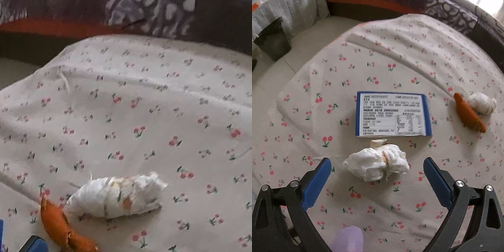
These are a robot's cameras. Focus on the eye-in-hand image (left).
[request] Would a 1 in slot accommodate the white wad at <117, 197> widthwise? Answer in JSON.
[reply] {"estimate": false}
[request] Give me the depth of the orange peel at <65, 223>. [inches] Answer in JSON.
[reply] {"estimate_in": 9.2}
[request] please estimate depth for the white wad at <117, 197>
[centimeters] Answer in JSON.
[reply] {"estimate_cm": 23.1}
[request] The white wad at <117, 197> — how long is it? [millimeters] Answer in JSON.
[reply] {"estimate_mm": 93}
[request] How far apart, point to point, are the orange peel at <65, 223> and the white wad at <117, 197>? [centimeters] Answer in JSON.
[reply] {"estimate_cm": 5.4}
